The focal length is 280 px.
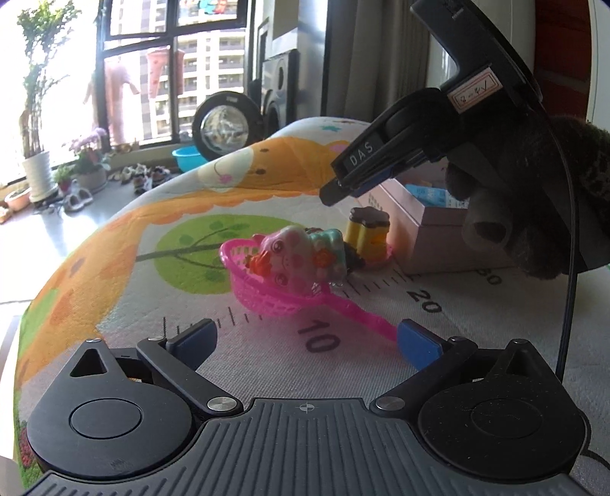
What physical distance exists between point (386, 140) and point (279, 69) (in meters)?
1.19

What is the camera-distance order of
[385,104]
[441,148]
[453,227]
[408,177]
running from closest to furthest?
[441,148] < [453,227] < [408,177] < [385,104]

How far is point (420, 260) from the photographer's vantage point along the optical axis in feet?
0.79

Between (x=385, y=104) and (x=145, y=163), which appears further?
(x=145, y=163)

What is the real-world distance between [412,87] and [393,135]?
0.71 meters

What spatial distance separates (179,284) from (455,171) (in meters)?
0.23

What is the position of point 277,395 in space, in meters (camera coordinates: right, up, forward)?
(-0.015, -0.081, 0.145)

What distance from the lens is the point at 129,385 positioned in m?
0.06

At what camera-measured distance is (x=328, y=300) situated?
202 mm

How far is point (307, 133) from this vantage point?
1.703 feet

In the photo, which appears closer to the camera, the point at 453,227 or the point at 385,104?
the point at 453,227

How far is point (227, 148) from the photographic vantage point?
1.64 metres

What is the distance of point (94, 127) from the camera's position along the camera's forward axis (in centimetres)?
177.2

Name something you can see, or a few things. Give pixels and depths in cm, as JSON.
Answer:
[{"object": "pink toy sieve", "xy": [267, 294], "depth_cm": 17.8}, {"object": "dark flower-shaped lid", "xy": [370, 216], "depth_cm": 22.9}, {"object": "play mat", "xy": [153, 305], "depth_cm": 19.8}, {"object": "pink-and-teal cat figurine", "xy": [301, 256], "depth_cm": 18.4}]

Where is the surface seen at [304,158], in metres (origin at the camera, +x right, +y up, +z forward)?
(0.000, 0.153, 0.454)

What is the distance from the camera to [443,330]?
190 millimetres

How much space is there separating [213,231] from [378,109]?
0.68 meters

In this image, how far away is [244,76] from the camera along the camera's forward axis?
2.03m
